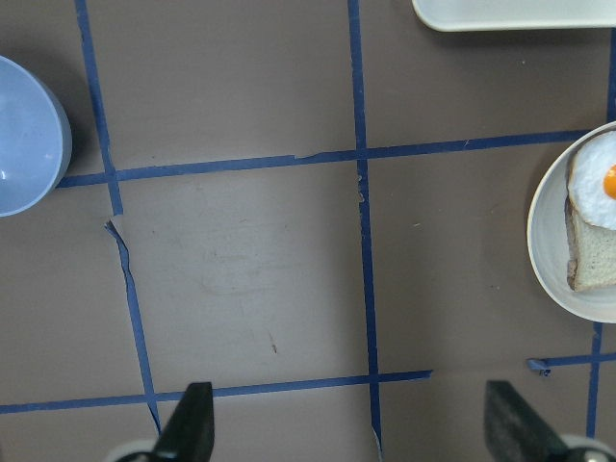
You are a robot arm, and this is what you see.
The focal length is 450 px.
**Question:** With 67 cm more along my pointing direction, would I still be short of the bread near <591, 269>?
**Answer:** no

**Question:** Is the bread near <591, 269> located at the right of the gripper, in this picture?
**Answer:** yes

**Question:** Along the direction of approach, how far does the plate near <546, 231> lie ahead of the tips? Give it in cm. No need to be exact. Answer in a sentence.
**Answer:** The gripper's remaining advance to be level with the plate near <546, 231> is 28 cm.

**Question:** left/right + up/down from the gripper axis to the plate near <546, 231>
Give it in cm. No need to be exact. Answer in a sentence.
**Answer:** In the gripper's own frame, pointing the fingers straight at the plate near <546, 231> calls for a shift of 22 cm to the right and 3 cm up.

